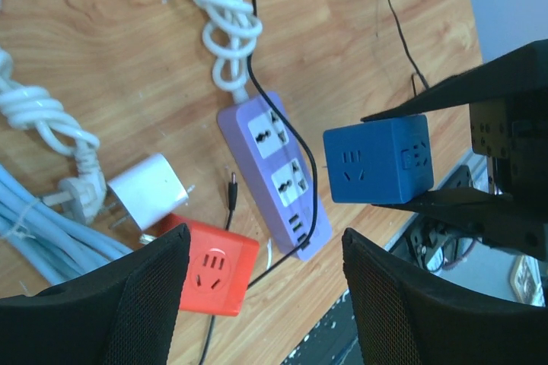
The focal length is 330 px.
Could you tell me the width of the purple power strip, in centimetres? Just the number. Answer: 5.7
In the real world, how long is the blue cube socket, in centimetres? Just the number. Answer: 8.1
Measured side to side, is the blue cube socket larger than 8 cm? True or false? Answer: False.
